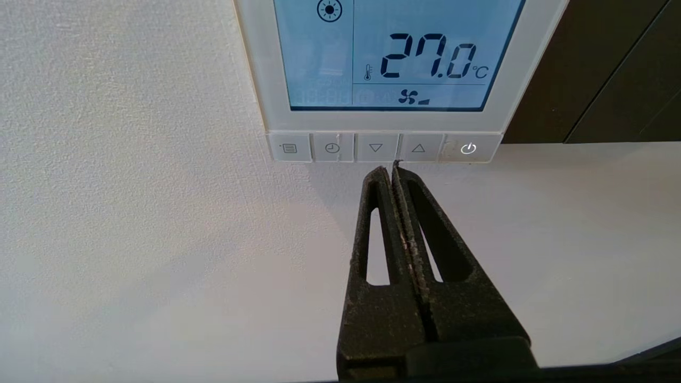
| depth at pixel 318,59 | 4.1 inches |
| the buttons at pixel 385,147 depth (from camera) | 4.8 inches |
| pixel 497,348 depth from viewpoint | 2.4 inches |
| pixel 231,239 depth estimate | 8.5 inches |
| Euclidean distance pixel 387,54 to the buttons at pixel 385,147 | 1.3 inches |
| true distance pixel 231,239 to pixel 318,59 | 5.8 inches |
